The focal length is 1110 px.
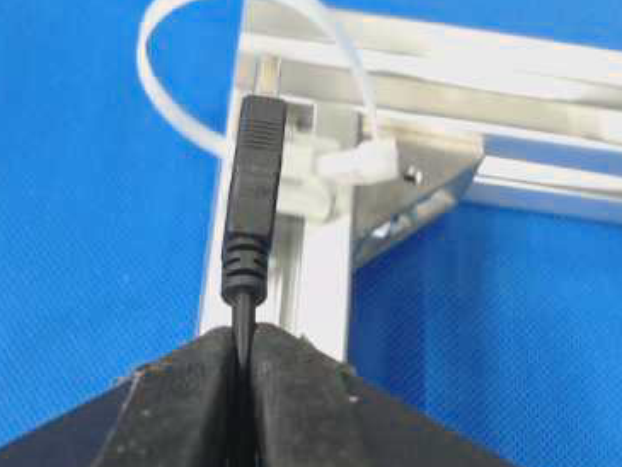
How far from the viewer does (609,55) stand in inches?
10.06

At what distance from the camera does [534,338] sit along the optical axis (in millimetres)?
248

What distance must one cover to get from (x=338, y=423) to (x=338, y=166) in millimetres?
121

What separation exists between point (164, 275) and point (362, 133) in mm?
52

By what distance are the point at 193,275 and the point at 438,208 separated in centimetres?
5.7

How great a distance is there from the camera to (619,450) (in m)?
0.24

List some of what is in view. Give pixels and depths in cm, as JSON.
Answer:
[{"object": "plug", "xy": [254, 167], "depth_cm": 16.7}]

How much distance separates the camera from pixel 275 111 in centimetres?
17.2

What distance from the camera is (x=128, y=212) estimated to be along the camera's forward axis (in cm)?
24.7

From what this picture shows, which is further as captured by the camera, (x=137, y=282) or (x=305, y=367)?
(x=137, y=282)

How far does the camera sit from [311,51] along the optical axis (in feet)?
0.81

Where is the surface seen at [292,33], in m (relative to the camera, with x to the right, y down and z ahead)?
(-0.004, -0.044, 0.249)

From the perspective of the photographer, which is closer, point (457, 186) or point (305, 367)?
point (305, 367)

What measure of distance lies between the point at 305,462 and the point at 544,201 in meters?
0.18

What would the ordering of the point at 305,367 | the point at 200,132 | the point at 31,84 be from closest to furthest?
the point at 305,367, the point at 200,132, the point at 31,84

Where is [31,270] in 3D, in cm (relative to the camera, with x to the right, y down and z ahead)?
(-6.0, 0.8, 23.6)

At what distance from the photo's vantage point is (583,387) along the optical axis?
243 millimetres

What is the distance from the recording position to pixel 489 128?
0.796ft
